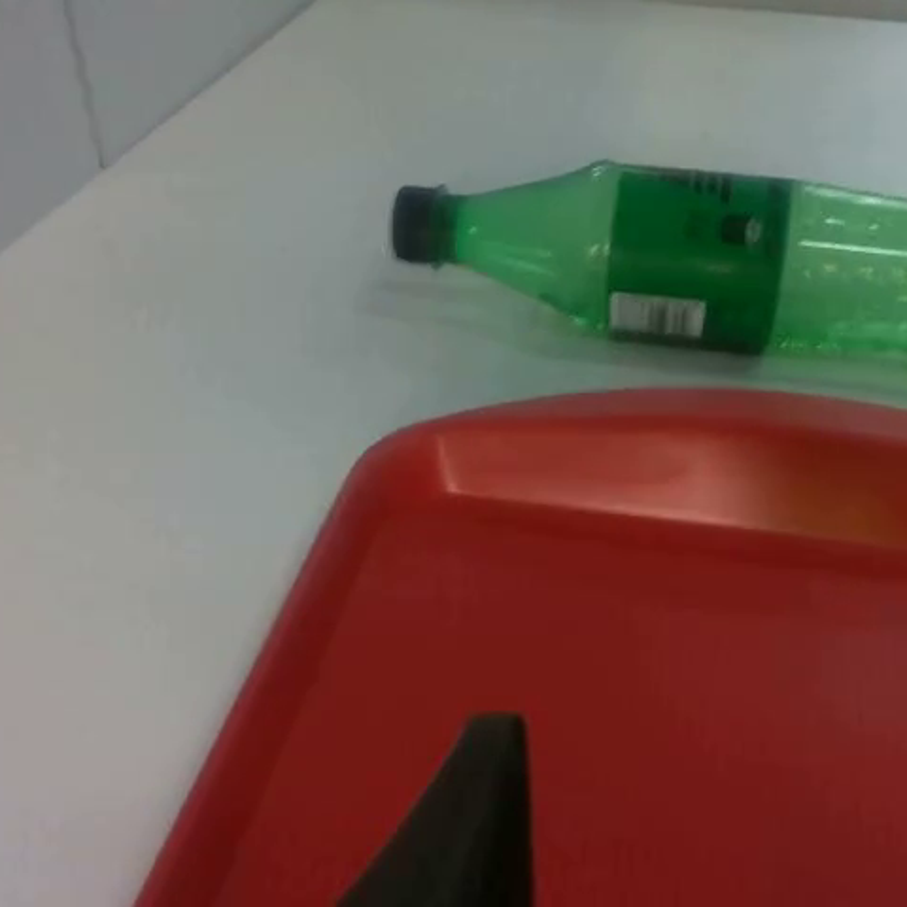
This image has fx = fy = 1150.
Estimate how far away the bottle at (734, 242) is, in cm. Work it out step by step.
True size ≈ 6.0 cm
Edge pixels: (725, 349), (740, 176)
Size in pixels = √((740 - 725)² + (349 - 176)²) = 174 px
Distance = focal length · true size / size in pixels = 1150 · 6.0 / 174 = 39.7 cm
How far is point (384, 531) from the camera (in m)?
0.329
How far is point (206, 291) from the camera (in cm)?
45.2
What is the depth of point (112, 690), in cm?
28.5
